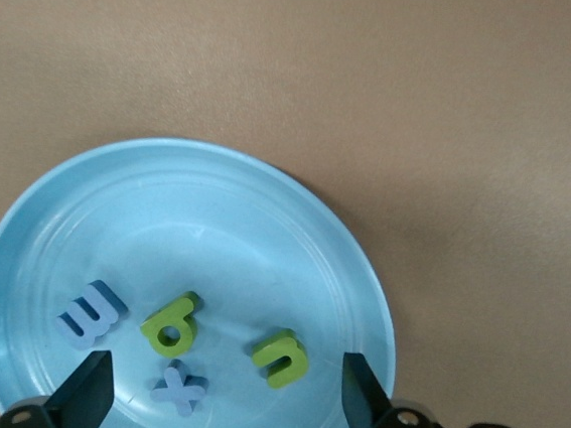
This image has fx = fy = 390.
Determine the left-right offset of the small blue x-shaped letter at column 178, row 388 from the fingertips. [inches] Return JSON. Count right as positive. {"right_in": -1.1}
Determine the left-right offset of the blue plate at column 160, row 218 from the fingertips. [inches] Return JSON. Positive means right. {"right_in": -1.3}
Determine the left-right offset of the small green letter at column 169, row 328 from the fingertips. [inches] Return JSON. Use signs: + is right. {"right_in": -1.2}
In the gripper's own coordinates, how far up or down is the small green letter at column 169, row 328 from its approach axis, in inches? Return JSON. Use signs: + is down. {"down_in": -0.3}
From the fingertips, how far forward (along the gripper axis) is the blue plate, in inches? Return JSON. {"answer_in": 1.2}
Distance from the jaw tips to the small blue x-shaped letter at column 178, row 388 along the approach axis, in inches? Return JSON. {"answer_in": 1.3}
Determine the vertical component, in the gripper camera image, of the blue plate's offset from the gripper's pointing line. [inches] Return JSON. Use signs: + is down. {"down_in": -2.5}
